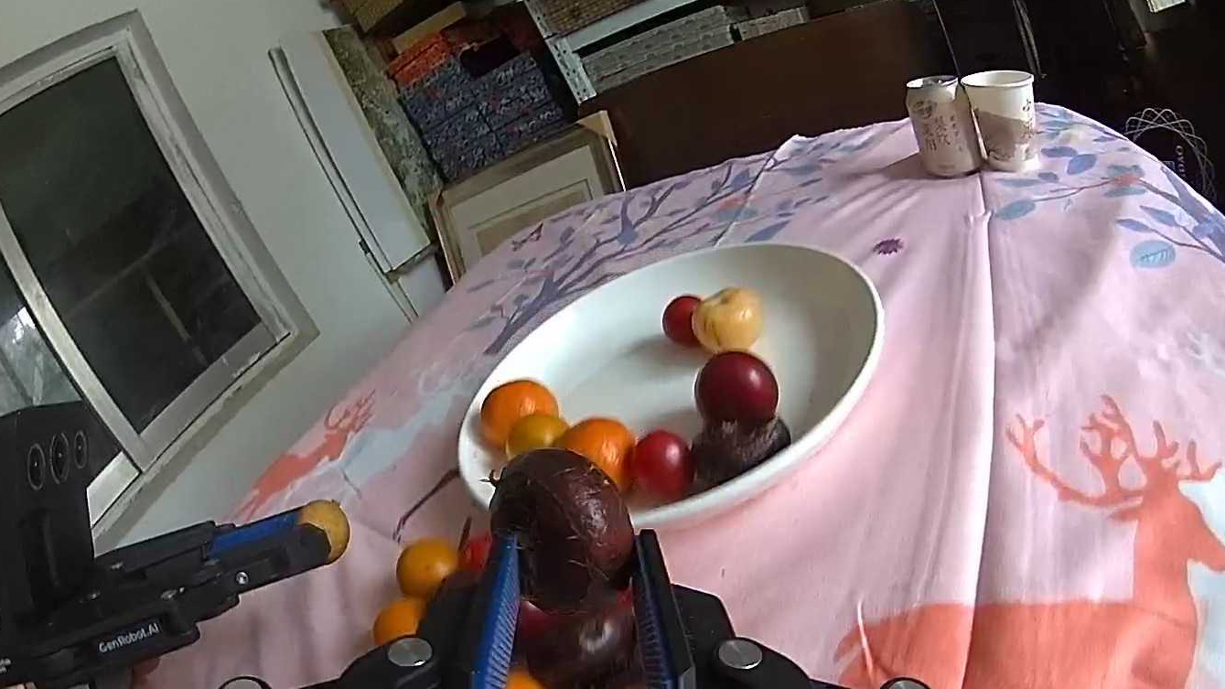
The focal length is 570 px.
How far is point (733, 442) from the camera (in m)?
0.231
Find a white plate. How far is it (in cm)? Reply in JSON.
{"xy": [606, 357], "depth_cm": 39.9}
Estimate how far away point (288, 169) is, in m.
1.357
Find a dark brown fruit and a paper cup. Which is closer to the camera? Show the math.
Dark brown fruit: pixel (564, 514), depth ≈ 11.3 cm
Paper cup: pixel (1002, 97), depth ≈ 32.0 cm
Depths: 11.3 < 32.0
Closer to the camera: dark brown fruit
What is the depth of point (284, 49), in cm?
126.5
